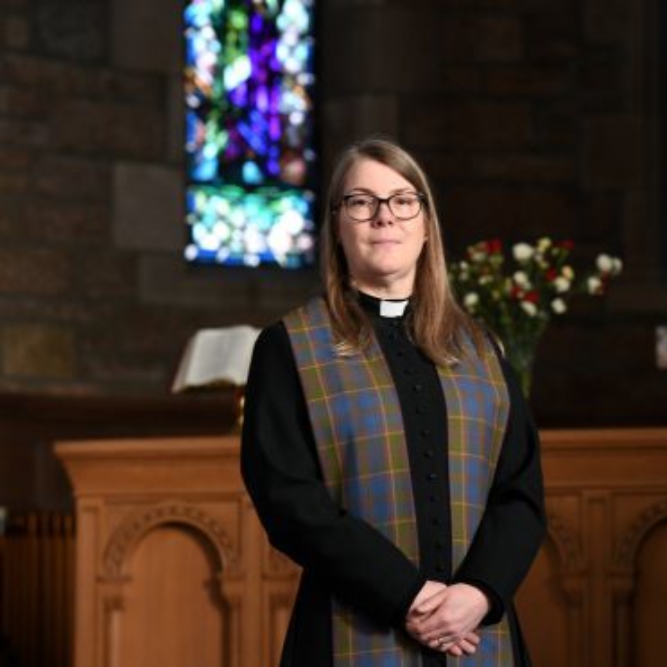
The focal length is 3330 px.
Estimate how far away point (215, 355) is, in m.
9.685
